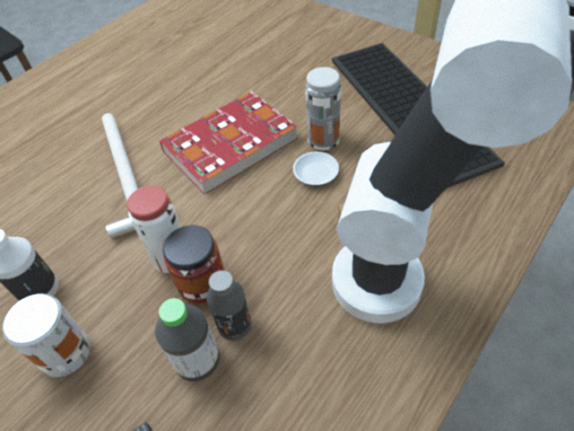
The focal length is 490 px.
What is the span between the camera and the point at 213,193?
0.893 m

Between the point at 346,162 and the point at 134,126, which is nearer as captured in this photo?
the point at 346,162

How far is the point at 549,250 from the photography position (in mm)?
1616

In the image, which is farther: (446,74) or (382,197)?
(382,197)

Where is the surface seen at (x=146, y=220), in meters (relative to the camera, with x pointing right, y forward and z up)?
(-0.194, 0.683, -0.007)

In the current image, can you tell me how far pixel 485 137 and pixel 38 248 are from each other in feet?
2.414

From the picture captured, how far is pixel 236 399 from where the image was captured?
0.658 meters

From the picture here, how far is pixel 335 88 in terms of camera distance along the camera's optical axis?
84.0 centimetres

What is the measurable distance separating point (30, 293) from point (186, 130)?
40.4 centimetres

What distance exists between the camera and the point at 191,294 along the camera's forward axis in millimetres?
727

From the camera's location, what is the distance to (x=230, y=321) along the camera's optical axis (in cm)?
66.4

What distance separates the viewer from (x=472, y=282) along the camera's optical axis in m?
0.746

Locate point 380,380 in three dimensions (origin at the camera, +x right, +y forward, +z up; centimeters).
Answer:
(12.6, 66.2, -22.1)

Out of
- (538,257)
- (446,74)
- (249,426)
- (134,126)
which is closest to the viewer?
(446,74)

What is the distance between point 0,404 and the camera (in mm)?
673

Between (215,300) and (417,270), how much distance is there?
0.978ft

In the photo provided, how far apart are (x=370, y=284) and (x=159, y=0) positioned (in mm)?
1066

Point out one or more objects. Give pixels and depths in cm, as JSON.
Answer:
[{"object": "jar", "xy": [192, 261], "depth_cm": 67.4}, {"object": "can", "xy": [47, 335], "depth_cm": 61.6}, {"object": "book", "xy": [228, 141], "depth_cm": 93.2}]
